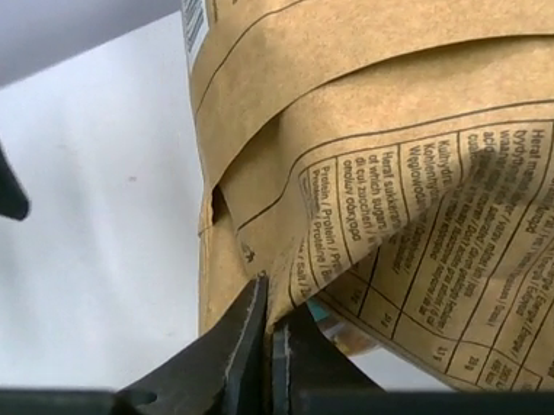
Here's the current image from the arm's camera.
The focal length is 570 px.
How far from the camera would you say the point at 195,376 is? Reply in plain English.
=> Approximately 8.3 cm.
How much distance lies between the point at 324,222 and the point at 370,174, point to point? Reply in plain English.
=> Looks like 1.4 cm.
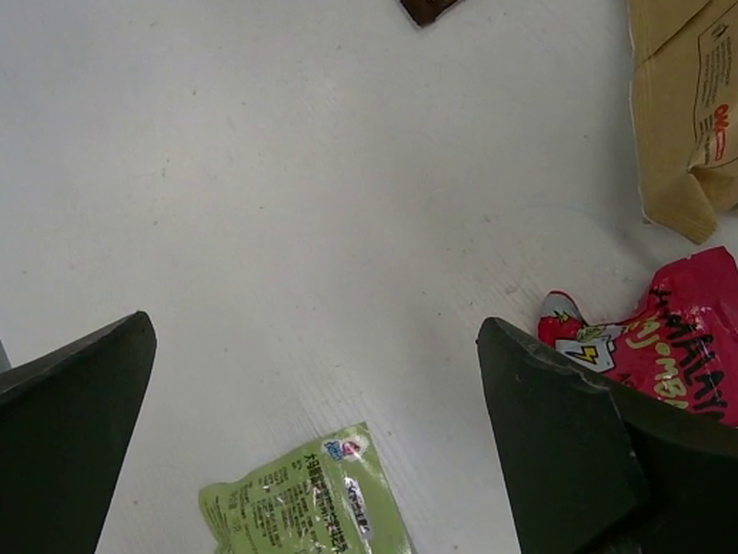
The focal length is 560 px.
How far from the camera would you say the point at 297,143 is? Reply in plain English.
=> Approximately 33.7 cm.
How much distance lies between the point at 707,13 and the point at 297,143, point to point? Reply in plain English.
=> Looks like 21.1 cm.
